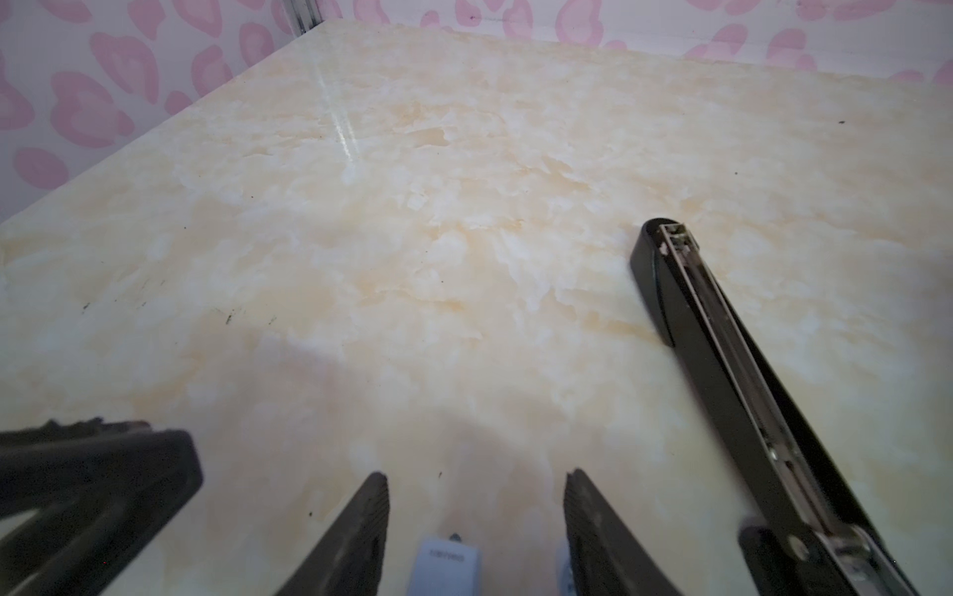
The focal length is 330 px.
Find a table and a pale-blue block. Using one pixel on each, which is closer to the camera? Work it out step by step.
Table: pixel (464, 207), depth: about 24.0 cm
Pale-blue block: pixel (446, 561), depth: about 10.9 cm
Depths: 10.9 < 24.0
Answer: pale-blue block
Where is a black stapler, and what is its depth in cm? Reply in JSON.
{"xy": [722, 360], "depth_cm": 14.0}
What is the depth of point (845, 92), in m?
0.307
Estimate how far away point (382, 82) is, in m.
0.356
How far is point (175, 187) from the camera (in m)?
0.267
